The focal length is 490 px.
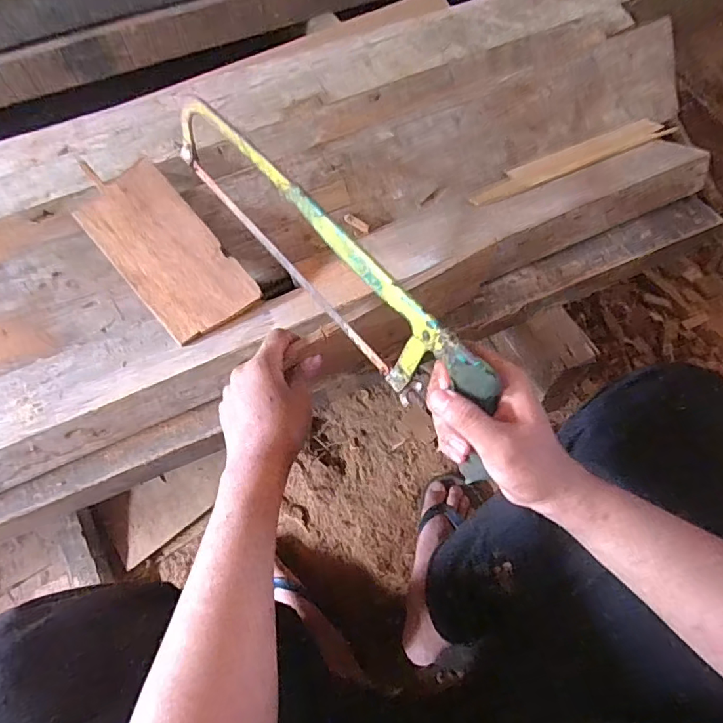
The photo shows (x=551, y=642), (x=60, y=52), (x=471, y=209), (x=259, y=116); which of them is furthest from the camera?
(x=60, y=52)

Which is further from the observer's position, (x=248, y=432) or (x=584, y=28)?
(x=584, y=28)

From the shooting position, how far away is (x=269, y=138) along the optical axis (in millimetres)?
637

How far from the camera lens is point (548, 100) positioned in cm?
69.4

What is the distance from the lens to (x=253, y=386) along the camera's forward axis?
16.74 inches

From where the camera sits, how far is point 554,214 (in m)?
0.60

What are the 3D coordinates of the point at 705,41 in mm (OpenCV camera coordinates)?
(1001, -932, 1431)

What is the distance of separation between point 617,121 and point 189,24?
0.81 metres

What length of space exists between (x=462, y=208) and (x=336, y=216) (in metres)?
0.17

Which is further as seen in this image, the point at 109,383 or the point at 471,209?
the point at 471,209

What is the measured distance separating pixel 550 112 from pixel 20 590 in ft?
3.44

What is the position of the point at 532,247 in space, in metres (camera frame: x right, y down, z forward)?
(0.205, -0.138, 0.591)

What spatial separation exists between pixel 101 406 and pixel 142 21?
81.0cm

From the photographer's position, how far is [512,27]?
0.80 metres

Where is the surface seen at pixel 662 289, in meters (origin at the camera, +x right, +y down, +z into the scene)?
(0.568, -0.136, 0.929)

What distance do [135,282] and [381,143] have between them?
351 millimetres

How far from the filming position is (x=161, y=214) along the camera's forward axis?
56.5 cm

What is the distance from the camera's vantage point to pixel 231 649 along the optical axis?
30.9 centimetres

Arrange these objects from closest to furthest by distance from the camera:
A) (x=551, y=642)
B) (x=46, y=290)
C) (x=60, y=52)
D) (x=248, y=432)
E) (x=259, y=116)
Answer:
(x=248, y=432), (x=551, y=642), (x=46, y=290), (x=259, y=116), (x=60, y=52)

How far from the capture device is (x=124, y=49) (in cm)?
92.8

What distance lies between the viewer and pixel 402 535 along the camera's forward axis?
0.76 metres

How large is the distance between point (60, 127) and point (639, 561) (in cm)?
95.0

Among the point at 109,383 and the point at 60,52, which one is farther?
the point at 60,52
